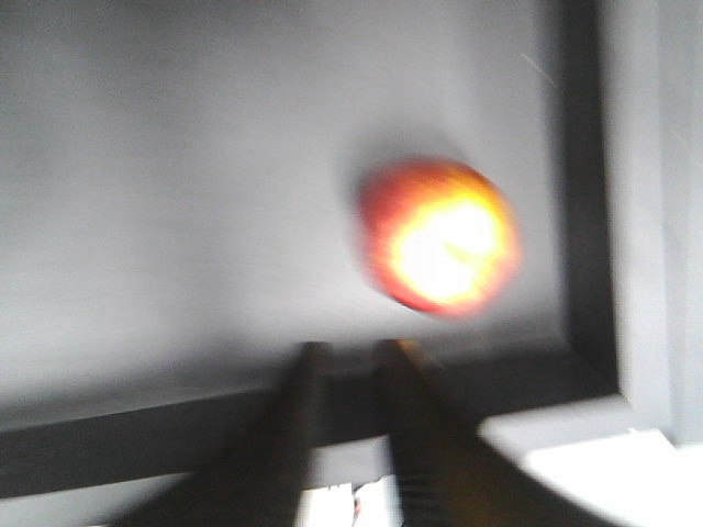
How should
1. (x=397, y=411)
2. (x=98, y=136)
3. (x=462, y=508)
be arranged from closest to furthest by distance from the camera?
(x=462, y=508)
(x=397, y=411)
(x=98, y=136)

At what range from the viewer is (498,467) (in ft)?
0.238

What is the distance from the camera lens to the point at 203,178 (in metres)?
0.280

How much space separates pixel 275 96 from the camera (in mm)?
267

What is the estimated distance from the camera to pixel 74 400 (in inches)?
11.72

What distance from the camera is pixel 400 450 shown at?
9.4 cm

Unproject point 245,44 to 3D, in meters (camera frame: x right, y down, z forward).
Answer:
(-0.050, -0.099, 0.266)

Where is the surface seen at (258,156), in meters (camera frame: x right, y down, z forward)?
(-0.043, -0.045, 0.264)

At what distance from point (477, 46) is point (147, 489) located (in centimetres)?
27.3

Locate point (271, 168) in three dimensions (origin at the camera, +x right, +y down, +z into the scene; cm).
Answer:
(-3.7, -3.9, 26.7)

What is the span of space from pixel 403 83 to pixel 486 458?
0.239 m

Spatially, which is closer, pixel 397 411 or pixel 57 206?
pixel 397 411

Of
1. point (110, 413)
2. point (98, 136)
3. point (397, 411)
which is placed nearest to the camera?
point (397, 411)

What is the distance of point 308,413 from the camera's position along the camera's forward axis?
0.092m

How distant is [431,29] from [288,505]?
0.248 meters

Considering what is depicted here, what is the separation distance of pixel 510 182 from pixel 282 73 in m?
0.132

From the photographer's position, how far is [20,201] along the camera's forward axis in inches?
10.58

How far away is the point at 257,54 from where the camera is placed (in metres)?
0.269

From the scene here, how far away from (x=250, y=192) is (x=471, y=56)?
13.3 centimetres

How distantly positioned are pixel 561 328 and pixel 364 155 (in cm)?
13.8

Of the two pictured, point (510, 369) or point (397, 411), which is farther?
point (510, 369)

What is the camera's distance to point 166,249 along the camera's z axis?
11.18 inches

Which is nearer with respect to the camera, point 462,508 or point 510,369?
point 462,508
